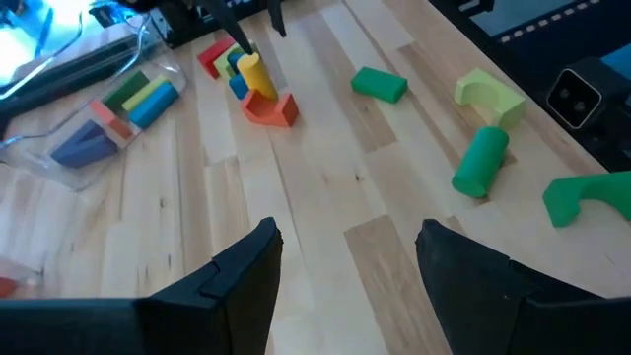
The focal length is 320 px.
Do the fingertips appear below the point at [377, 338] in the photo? No.
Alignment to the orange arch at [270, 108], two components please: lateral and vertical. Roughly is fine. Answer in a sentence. Go 0.07 m left and 0.00 m up.
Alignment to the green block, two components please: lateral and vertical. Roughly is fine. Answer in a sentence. Go 0.06 m right and 0.03 m up.
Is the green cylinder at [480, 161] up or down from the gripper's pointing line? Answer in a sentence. Move down.
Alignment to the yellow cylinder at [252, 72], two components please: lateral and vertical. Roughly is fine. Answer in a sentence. Go 0.09 m left and 0.05 m up.
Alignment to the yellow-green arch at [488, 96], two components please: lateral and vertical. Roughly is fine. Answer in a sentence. Go 0.16 m right and 0.03 m up.
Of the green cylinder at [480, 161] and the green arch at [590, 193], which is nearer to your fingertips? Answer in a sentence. The green cylinder, it's closer.
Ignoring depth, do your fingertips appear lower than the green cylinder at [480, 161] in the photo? Yes.
